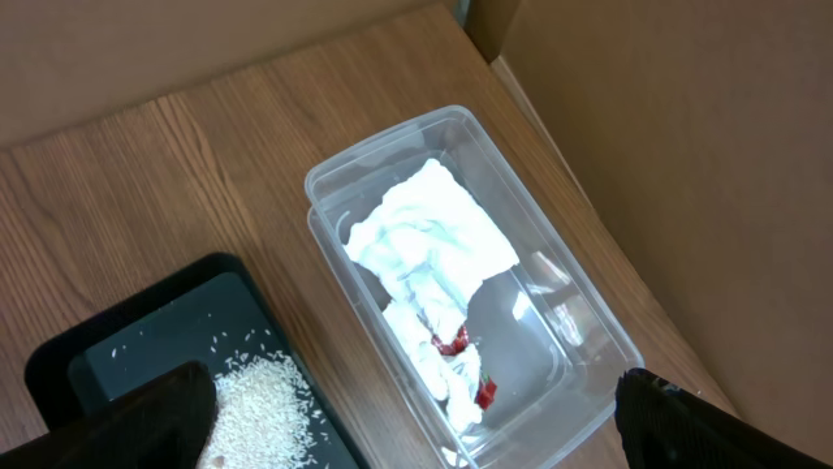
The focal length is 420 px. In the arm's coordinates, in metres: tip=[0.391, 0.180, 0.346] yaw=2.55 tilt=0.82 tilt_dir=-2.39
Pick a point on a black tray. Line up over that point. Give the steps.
Black tray: at (160, 327)
Spot straight below the gripper: (333, 383)
Error right in the picture ≈ -0.165 m
Error up in the picture ≈ 0.047 m
Picture right, in the arm's axes = (cos(yaw), sin(yaw)) = (cos(2.55), sin(2.55)) = (-0.830, 0.558)
Picture up, in the arm's axes = (-sin(yaw), cos(yaw)) = (-0.558, -0.830)
Move = error right × picture right + error up × picture up = -0.165 × (-0.830, 0.558) + 0.047 × (-0.558, -0.830) = (0.111, -0.131) m
Goal = tip + move = (0.391, 0.180) + (0.111, -0.131) = (0.502, 0.049) m
Length of the move = √(0.111² + (-0.131)²) = 0.172 m
Lined up before moving (within 0.02 m)? 0.172 ≥ 0.02, so no
